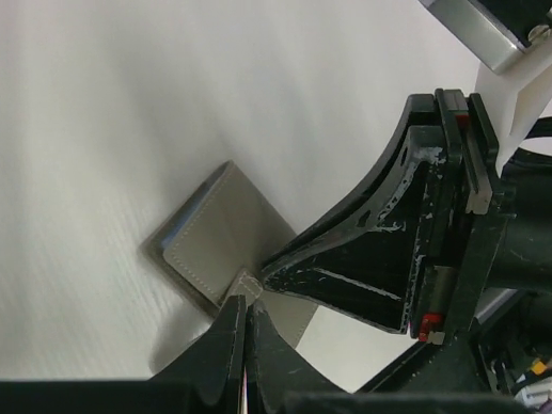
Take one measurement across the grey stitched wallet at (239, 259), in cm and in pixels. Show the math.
True size ≈ 10.9 cm
Edges: (184, 204), (306, 325)
Size in the image = √((306 - 184)² + (325 - 204)²) = 172 px
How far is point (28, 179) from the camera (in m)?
0.199
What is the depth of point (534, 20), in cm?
12.1
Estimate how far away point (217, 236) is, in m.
0.235
